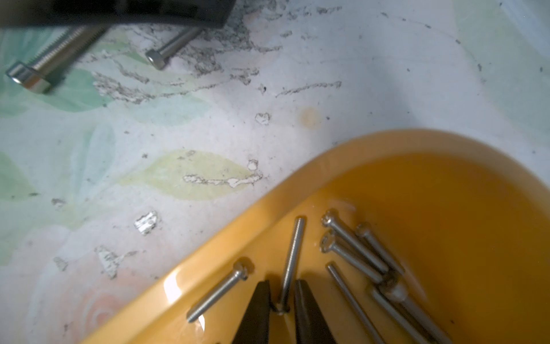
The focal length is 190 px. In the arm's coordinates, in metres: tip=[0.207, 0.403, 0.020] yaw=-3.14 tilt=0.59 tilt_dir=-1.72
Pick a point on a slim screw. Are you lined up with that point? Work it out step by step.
Slim screw: pixel (293, 252)
Going straight down, the gripper lands at: (278, 287)
Offset right in the picture: about 0.007 m
Offset up in the picture: about 0.016 m
Picture right, in the arm's axes = (cos(yaw), sin(yaw)) = (cos(-3.14), sin(-3.14)) = (-1.000, -0.002)
Picture up, in the arm's axes = (-sin(yaw), cos(yaw)) = (0.002, -1.000)
Move = offset right * picture right + offset up * picture up = 0.007 * (-1.000, -0.002) + 0.016 * (0.002, -1.000) = (-0.007, -0.016) m
New position = tip + move = (0.207, 0.403) + (-0.007, -0.016) = (0.200, 0.387) m
Distance to move = sqrt((-0.007)^2 + (-0.016)^2) = 0.017 m
Lined up (within 0.02 m)? 0.017 < 0.02, so yes
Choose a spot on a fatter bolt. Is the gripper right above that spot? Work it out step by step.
Fatter bolt: pixel (51, 62)
Going straight down, the gripper lands at: (278, 287)
Offset right in the picture: about -0.117 m
Offset up in the picture: about 0.103 m
Picture right, in the arm's axes = (cos(yaw), sin(yaw)) = (cos(-3.14), sin(-3.14)) = (-1.000, -0.002)
Picture up, in the arm's axes = (-sin(yaw), cos(yaw)) = (0.002, -1.000)
Move = offset right * picture right + offset up * picture up = -0.117 * (-1.000, -0.002) + 0.103 * (0.002, -1.000) = (0.117, -0.103) m
New position = tip + move = (0.207, 0.403) + (0.117, -0.103) = (0.324, 0.300) m
Distance to move = sqrt(0.117^2 + (-0.103)^2) = 0.156 m
Lined up (within 0.02 m)? 0.156 >= 0.02, so no
